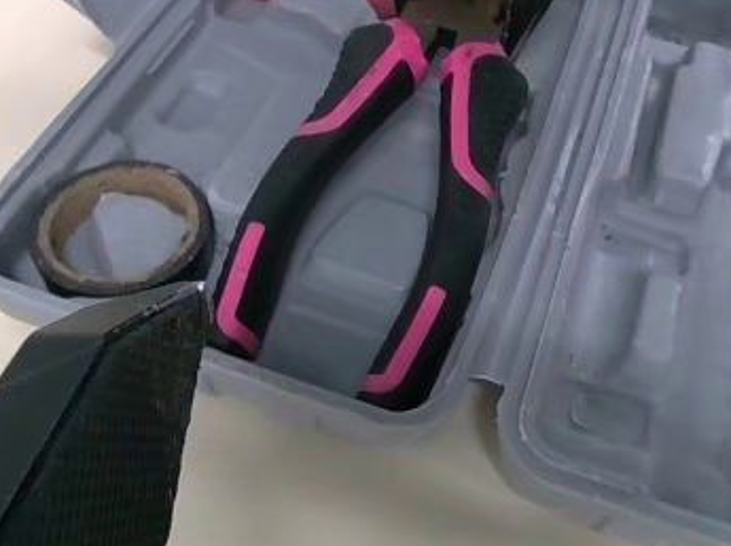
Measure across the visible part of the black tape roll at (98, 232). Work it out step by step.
Physical size ≈ 4.1 cm
Edge pixels: (32, 245), (209, 211)
Apparent size = √((209 − 32)² + (245 − 211)²) = 180 px
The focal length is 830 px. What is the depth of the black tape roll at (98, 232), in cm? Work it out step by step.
Depth = focal length × physical size / apparent size = 830 × 4.1 / 180 = 18.9 cm
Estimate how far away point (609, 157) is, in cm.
22.3
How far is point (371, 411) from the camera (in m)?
0.168
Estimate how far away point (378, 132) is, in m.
0.229
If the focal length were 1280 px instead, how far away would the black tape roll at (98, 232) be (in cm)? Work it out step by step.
Depth = focal length × physical size / apparent size = 1280 × 4.1 / 180 = 29.2 cm
